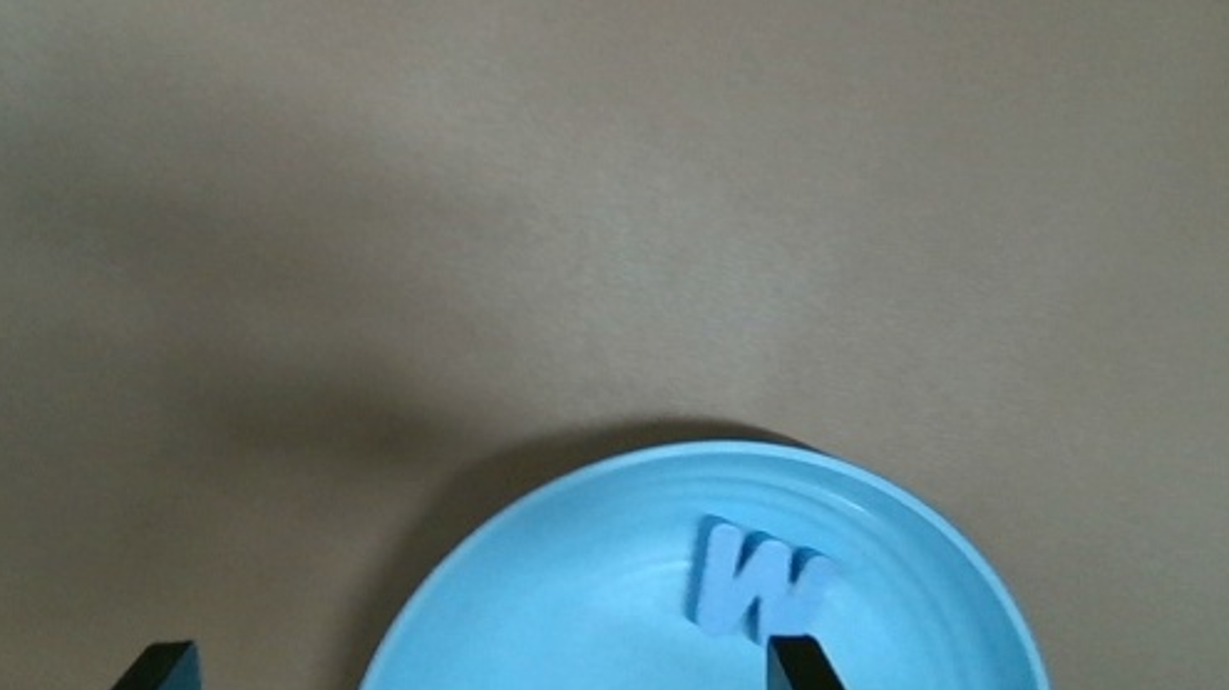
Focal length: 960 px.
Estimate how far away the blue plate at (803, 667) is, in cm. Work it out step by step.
Real size ≈ 18.2 cm
Opposite edges: (371, 667), (1041, 667)
Size in pixels = 1041 - 371 = 670 px
Depth = focal length * real size / size in pixels = 960 * 18.2 / 670 = 26.1 cm
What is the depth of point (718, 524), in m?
0.27
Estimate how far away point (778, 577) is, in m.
0.27
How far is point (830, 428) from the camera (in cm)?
27.6
